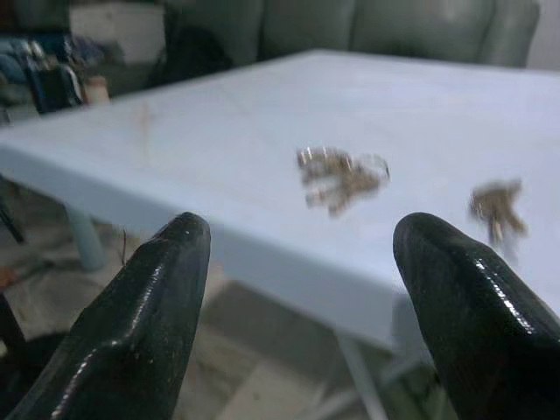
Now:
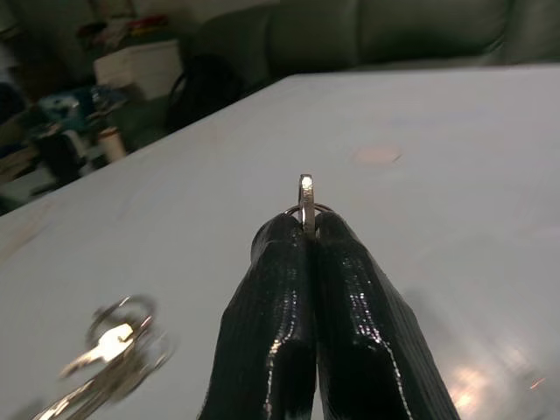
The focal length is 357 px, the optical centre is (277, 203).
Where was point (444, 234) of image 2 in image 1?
[541, 137]
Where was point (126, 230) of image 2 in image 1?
[264, 119]
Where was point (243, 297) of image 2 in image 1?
on the gripper
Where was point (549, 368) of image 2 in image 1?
out of view
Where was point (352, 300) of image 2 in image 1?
on the gripper
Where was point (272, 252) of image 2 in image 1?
on the gripper
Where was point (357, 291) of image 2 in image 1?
on the gripper
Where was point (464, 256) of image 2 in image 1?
out of view
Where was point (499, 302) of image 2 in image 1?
out of view
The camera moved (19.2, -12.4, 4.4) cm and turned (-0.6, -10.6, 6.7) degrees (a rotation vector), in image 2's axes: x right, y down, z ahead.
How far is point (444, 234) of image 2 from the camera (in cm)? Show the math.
Match in image 1: (541, 137)
Lens distortion: small
Without the rotation = (541, 137) rotated by (0.6, 10.6, -6.7) degrees = (649, 81)
Shift in x = 649 − 444 = 205 px
Pixels from centre = 649 − 277 = 372 px
Depth = (focal length × move right − pixels from centre × move ahead) ÷ shift = (357 × 19.2 − 372 × 4.4) ÷ 205 = (6854.4 − 1636.8) ÷ 205 = 5217.6 ÷ 205 = 25.5 cm
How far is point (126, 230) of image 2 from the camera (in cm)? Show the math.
Match in image 1: (264, 119)
Lens distortion: small
Without the rotation = (264, 119) rotated by (0.6, 10.6, -6.7) degrees = (320, 113)
Shift in x = 320 − 126 = 194 px
Pixels from centre = 320 − 277 = 43 px
Depth = (focal length × move right − pixels from centre × move ahead) ÷ shift = (357 × 19.2 − 43 × 4.4) ÷ 194 = (6854.4 − 189.2) ÷ 194 = 6665.2 ÷ 194 = 34.4 cm
